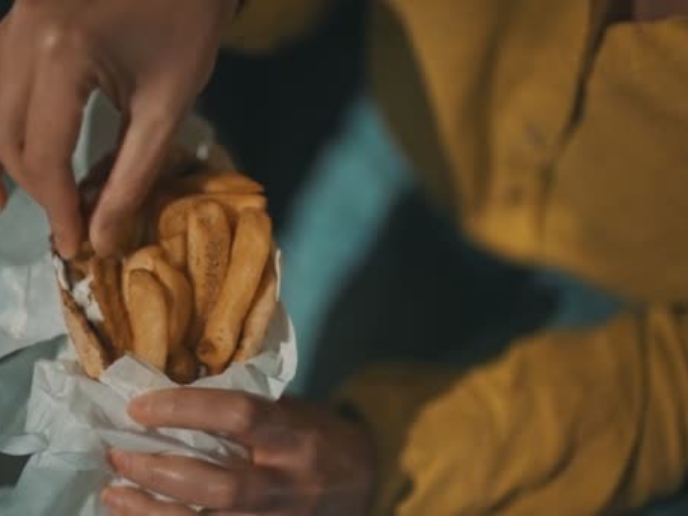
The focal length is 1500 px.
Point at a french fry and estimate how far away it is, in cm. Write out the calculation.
Location: (236, 290)
Edge pixels: (210, 371), (261, 210)
Span in the image = √((261 - 210)² + (371 - 210)²) = 169 px
Actual span ≈ 6.5 cm
Depth = focal length · actual span / span in the image = 1500 · 6.5 / 169 = 57.7 cm
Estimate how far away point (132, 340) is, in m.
0.58
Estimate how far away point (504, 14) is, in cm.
73.5
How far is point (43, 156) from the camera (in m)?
0.57
